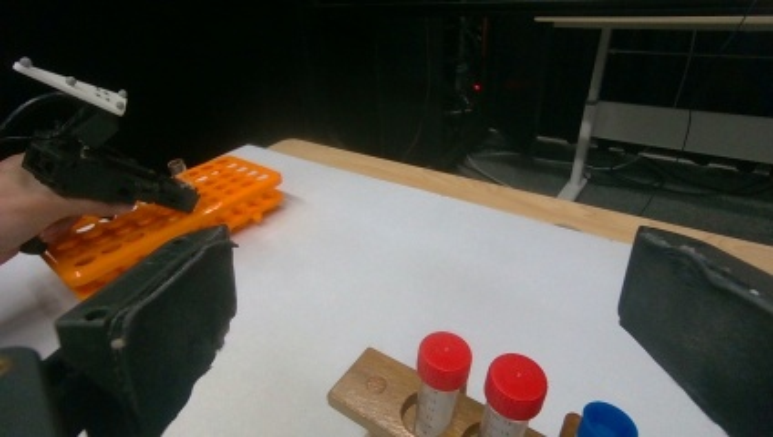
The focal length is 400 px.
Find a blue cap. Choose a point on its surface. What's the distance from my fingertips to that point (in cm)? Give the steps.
Where the fingertips would meet: at (417, 248), depth ≈ 11.2 cm
Blue cap: at (597, 414), depth ≈ 13.3 cm
Ahead = object depth - fingertip depth = 13.3 - 11.2 = 2.1 cm
Right of the fingertips ≈ 6.3 cm
Down from the fingertips ≈ 5.8 cm
Total distance = sqrt(ahead^2 + right^2 + down^2) = sqrt(2.1^2 + 6.3^2 + 5.8^2) = 8.8 cm
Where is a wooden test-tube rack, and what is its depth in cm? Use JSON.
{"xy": [371, 396], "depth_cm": 18.7}
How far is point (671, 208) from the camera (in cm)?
153.8
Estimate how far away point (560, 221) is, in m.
0.482
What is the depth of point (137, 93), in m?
1.119
